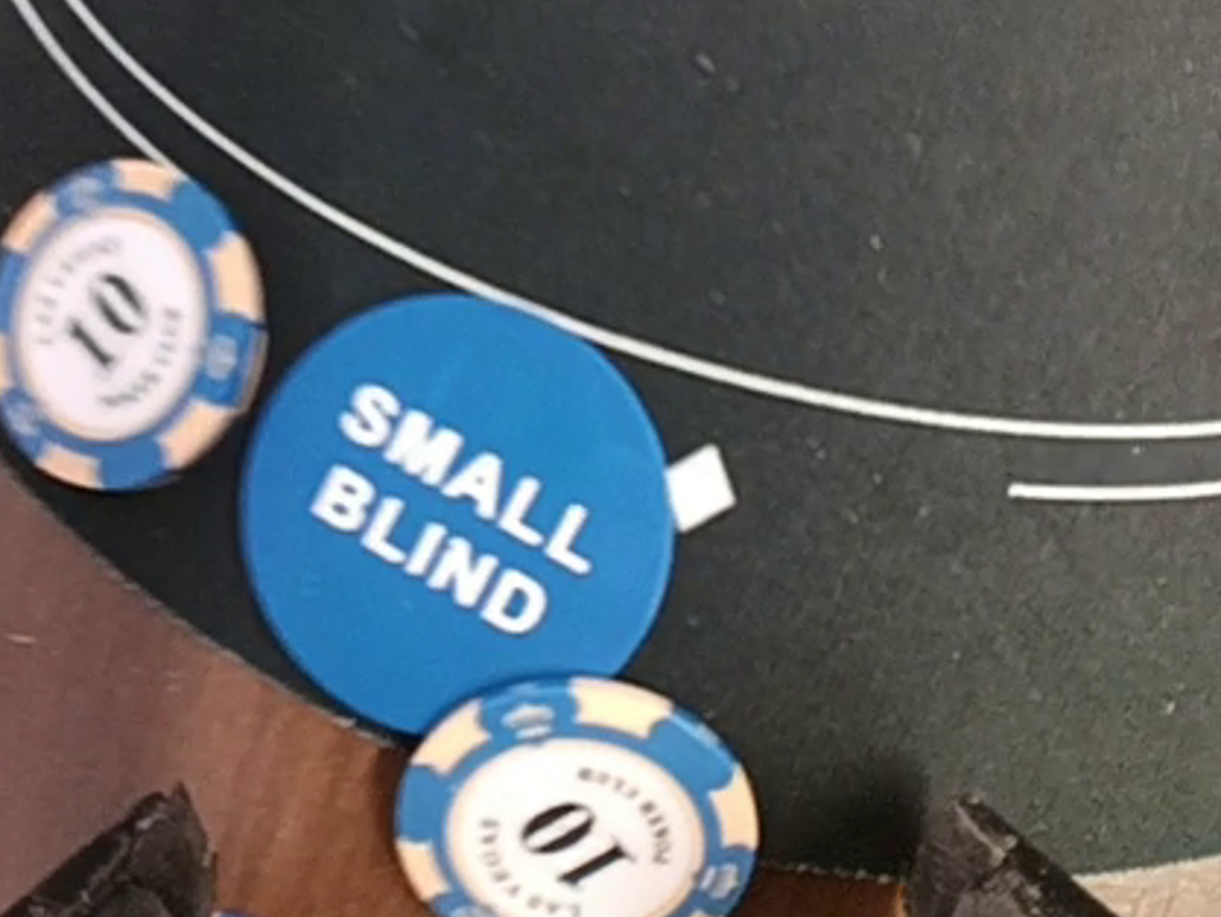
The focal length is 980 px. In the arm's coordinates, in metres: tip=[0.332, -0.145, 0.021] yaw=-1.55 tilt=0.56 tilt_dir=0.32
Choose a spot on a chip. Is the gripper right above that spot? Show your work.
Chip: pixel (576, 819)
Spot straight below the gripper: (570, 842)
Error right in the image: about 0.001 m
Error up in the image: about 0.002 m
Image right, in the arm's axes = (cos(yaw), sin(yaw)) = (cos(-1.55), sin(-1.55)) = (0.021, -1.000)
Image up, in the arm's axes = (-sin(yaw), cos(yaw)) = (1.000, 0.021)
Move = error right * image right + error up * image up = 0.001 * (0.021, -1.000) + 0.002 * (1.000, 0.021) = (0.002, -0.001) m
Goal = tip + move = (0.332, -0.145) + (0.002, -0.001) = (0.334, -0.146) m
Length of the move = sqrt(0.002^2 + (-0.001)^2) = 0.002 m
Lined up (within 0.02 m)? 0.002 < 0.02, so yes
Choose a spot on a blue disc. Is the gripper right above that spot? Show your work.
Blue disc: pixel (454, 471)
Spot straight below the gripper: (570, 842)
Error right in the image: about -0.013 m
Error up in the image: about 0.041 m
Image right, in the arm's axes = (cos(yaw), sin(yaw)) = (cos(-1.55), sin(-1.55)) = (0.021, -1.000)
Image up, in the arm's axes = (-sin(yaw), cos(yaw)) = (1.000, 0.021)
Move = error right * image right + error up * image up = -0.013 * (0.021, -1.000) + 0.041 * (1.000, 0.021) = (0.041, 0.014) m
Goal = tip + move = (0.332, -0.145) + (0.041, 0.014) = (0.373, -0.131) m
Length of the move = sqrt(0.041^2 + 0.014^2) = 0.043 m
Lined up (within 0.02 m)? 0.043 >= 0.02, so no
